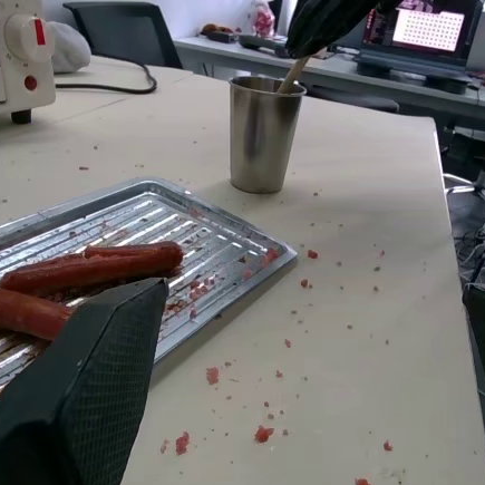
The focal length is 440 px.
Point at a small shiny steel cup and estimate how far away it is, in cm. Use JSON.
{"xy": [262, 114], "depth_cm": 34.8}
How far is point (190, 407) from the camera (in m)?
0.187
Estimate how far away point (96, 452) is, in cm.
6.5
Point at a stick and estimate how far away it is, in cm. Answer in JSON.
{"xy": [300, 64], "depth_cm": 35.5}
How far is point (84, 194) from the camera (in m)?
0.309
